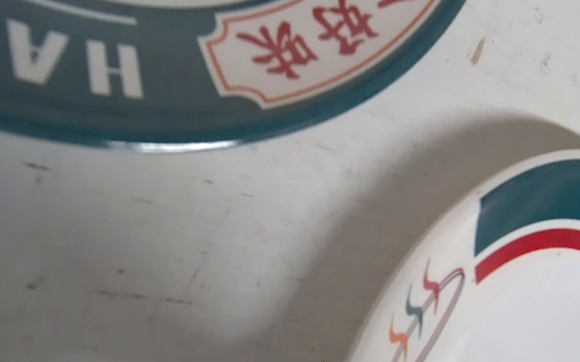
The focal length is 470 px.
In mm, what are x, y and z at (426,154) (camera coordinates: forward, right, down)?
(120, 35, -6)

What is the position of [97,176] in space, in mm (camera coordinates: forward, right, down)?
(89, -34, 0)

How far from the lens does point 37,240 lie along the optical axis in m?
0.083

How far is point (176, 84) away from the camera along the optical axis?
8.3 centimetres

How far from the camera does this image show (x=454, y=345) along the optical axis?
0.354 ft

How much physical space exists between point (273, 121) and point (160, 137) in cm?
1.9

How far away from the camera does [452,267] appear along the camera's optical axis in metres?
0.105

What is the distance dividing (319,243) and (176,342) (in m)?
0.036

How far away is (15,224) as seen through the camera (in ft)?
0.269

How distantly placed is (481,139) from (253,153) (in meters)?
0.066

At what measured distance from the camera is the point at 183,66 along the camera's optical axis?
86 mm

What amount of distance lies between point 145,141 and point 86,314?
0.032 meters

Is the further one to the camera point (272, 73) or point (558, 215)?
point (558, 215)

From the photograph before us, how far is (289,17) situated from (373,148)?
34 millimetres

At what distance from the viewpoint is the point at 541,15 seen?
143 millimetres

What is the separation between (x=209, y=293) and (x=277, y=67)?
0.141 feet

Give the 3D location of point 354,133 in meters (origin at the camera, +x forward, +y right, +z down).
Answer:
(0.112, 0.015, -0.010)

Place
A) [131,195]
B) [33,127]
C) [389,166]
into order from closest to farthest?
[33,127]
[131,195]
[389,166]

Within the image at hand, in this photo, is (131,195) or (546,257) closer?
(131,195)

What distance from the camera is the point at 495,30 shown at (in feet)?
0.440

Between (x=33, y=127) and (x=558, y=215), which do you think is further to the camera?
(x=558, y=215)

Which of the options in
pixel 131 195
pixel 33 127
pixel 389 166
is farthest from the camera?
pixel 389 166

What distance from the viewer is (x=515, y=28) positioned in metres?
0.138
